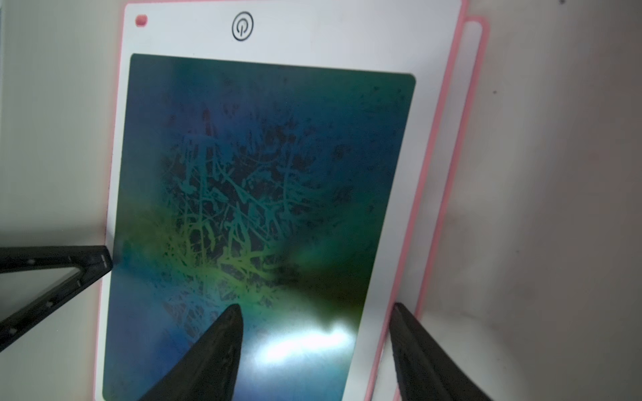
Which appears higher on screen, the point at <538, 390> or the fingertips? the fingertips
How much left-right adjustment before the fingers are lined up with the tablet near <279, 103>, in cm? 1.8 centimetres to the left
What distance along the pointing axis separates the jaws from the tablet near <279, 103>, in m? 0.047 metres
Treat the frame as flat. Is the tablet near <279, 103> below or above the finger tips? above
